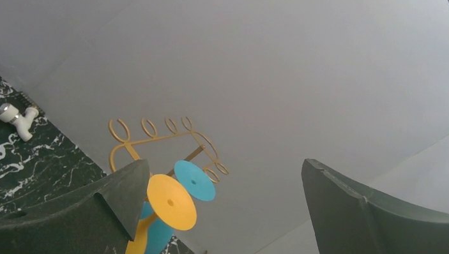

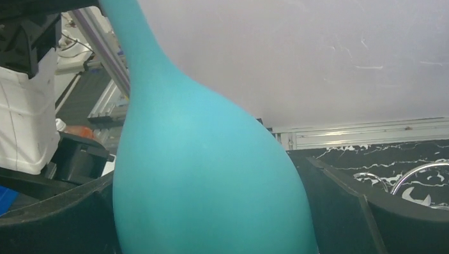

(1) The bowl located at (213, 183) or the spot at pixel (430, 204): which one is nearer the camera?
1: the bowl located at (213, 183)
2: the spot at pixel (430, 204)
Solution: 1
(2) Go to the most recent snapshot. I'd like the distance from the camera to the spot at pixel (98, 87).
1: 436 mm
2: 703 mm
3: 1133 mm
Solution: 3
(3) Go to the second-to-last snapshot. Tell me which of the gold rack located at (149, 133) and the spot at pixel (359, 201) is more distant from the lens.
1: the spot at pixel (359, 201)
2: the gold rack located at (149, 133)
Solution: 2
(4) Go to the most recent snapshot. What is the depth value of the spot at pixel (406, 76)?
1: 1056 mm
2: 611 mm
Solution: 2
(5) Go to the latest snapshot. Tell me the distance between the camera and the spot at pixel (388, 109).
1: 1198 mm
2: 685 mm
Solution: 2
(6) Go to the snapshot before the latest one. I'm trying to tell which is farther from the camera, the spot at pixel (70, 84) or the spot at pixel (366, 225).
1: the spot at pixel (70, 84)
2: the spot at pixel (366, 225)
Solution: 1
